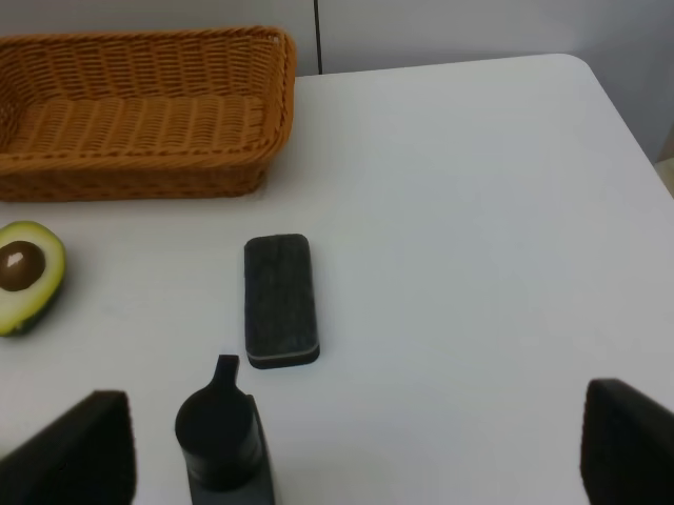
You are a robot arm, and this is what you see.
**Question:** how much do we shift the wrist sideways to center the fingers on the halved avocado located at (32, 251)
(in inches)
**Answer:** left 8.4

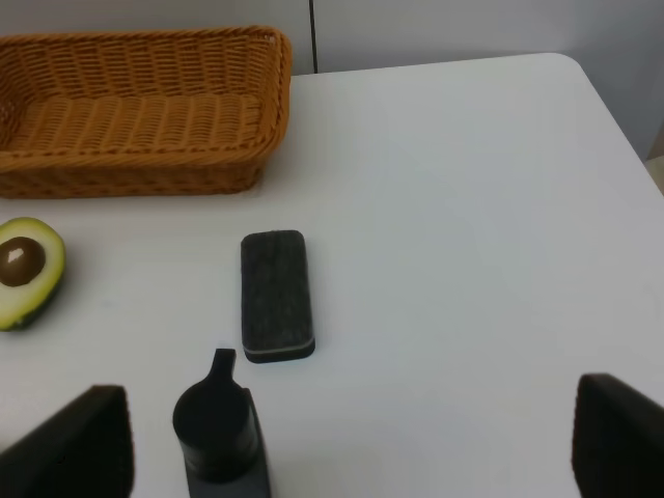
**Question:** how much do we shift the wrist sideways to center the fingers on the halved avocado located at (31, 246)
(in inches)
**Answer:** left 8.5

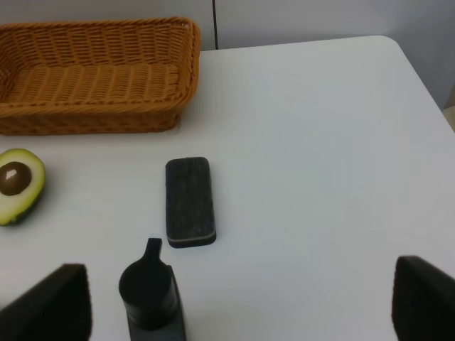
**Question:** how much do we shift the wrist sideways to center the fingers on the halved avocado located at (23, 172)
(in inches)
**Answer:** left 8.4

